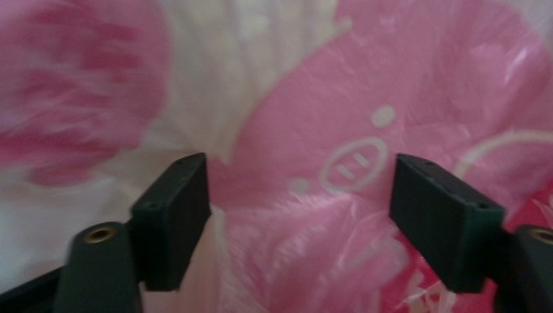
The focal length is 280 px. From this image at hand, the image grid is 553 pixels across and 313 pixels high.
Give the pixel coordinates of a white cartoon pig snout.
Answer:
(354, 164)

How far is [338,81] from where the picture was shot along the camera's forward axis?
4.25 inches

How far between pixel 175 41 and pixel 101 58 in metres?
0.037

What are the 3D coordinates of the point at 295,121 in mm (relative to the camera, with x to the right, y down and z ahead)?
(8, -13, 110)

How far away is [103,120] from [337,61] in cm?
8.5

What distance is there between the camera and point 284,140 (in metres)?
0.111

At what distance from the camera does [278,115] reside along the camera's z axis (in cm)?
10.9

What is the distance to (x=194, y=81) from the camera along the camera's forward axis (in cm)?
9.9

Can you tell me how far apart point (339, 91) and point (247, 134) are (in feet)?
0.129

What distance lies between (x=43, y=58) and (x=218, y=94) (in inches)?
2.15

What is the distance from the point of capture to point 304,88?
107mm

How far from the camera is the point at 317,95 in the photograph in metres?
0.109

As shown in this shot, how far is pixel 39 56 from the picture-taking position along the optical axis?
8.7cm

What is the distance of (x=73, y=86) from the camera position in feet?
0.350

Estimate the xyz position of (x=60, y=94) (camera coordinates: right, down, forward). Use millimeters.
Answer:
(-74, -21, 97)
